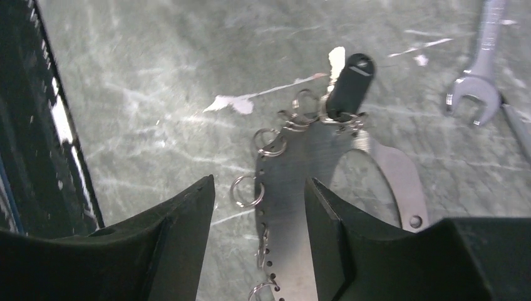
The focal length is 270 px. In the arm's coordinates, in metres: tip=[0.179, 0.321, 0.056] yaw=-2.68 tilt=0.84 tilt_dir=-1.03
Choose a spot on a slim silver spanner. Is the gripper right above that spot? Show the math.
Slim silver spanner: pixel (474, 84)
Spot straight below the gripper: (268, 173)
Offset right in the image ≈ 0.136 m
Offset up in the image ≈ 0.061 m
Image right, in the arm's axes = (cos(yaw), sin(yaw)) = (cos(-2.68), sin(-2.68)) = (-0.895, -0.445)
Image up, in the arm's axes = (-sin(yaw), cos(yaw)) = (0.445, -0.895)
Move = offset right · image right + offset up · image up = 0.136 · (-0.895, -0.445) + 0.061 · (0.445, -0.895) = (-0.095, -0.115) m
Target = tip + move = (0.179, 0.321) + (-0.095, -0.115) = (0.084, 0.206) m
Length of the move = √((-0.095)² + (-0.115)²) = 0.149 m
Lined up (within 0.02 m)? 0.149 ≥ 0.02, so no
